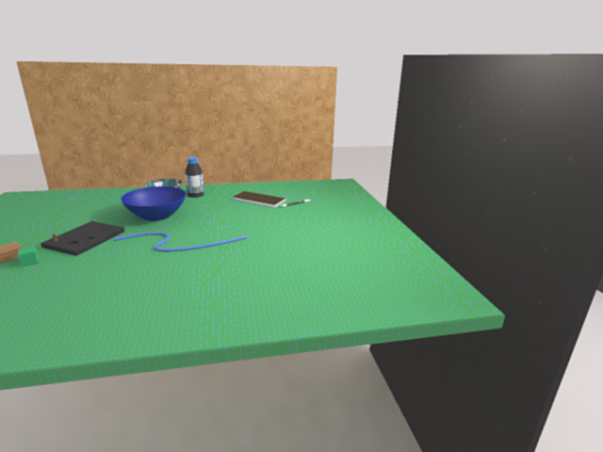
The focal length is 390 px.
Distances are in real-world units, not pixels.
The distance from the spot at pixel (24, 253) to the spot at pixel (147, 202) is 34.7 cm.
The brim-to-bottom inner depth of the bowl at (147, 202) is 5.6 cm.
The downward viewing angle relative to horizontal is 24°.
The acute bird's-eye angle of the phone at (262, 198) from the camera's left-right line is 25°.
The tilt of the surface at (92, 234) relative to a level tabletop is 1°.
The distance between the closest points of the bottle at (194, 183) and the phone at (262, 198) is 9.8 cm.
